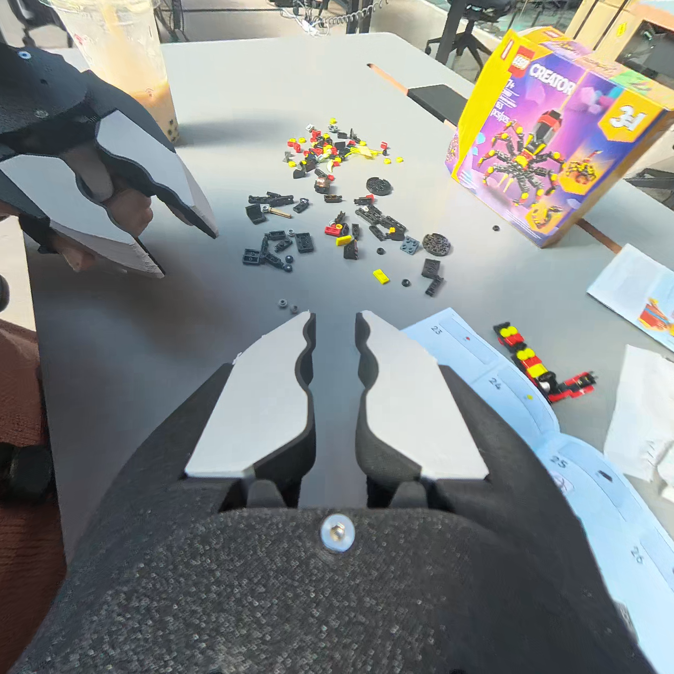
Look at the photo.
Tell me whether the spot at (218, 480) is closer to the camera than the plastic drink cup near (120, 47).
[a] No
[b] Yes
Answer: b
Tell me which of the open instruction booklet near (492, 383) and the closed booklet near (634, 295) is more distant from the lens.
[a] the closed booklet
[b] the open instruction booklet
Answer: a
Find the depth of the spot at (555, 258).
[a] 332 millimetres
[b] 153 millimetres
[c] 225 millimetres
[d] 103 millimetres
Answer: a
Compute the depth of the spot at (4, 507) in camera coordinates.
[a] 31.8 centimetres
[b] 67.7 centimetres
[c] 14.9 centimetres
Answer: c
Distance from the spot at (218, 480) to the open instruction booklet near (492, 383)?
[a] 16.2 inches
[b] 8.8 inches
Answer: b
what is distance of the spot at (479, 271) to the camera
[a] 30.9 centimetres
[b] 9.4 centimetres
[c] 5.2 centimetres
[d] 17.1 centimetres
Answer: a
